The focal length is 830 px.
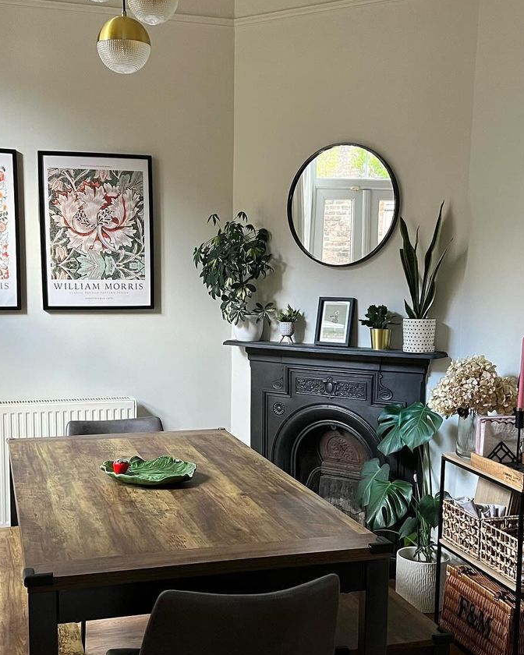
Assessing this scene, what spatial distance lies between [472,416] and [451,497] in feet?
1.35

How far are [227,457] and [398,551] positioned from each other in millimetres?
1262

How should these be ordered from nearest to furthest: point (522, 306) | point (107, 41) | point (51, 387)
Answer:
1. point (107, 41)
2. point (522, 306)
3. point (51, 387)

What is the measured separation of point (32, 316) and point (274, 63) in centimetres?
174

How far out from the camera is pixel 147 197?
4214 mm

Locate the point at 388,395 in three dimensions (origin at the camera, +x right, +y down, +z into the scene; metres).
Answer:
(0.60, 0.32, 3.91)

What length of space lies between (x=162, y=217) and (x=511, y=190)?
5.65 ft

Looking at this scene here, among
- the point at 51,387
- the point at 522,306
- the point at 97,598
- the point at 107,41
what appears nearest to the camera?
the point at 97,598

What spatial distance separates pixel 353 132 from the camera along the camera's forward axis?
4.03 metres

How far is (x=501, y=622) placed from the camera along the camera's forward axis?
2943mm

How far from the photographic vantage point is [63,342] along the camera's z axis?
4.15 m

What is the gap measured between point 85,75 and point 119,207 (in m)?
0.65

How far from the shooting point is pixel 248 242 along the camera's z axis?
13.7ft

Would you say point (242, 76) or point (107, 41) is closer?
point (107, 41)

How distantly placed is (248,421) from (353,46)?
6.34ft

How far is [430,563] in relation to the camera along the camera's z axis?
354cm

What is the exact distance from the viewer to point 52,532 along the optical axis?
79.6 inches

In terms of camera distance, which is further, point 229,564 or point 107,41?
point 107,41

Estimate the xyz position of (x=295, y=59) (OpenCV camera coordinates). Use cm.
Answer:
(16, -131, 415)

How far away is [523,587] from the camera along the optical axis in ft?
9.43

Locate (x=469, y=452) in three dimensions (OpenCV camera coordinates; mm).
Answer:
(819, 498, 3289)

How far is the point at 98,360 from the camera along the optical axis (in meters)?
4.21
